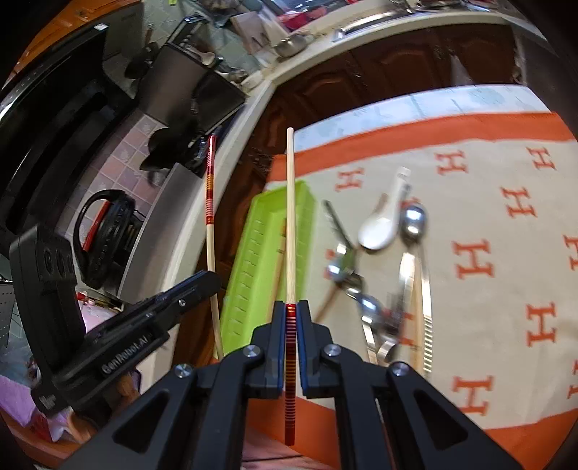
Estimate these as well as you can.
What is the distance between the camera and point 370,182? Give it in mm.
It's about 322 millimetres away.
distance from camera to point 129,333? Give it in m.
The depth is 0.082 metres.
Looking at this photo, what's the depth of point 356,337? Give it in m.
Roughly 0.237 metres from the viewpoint.
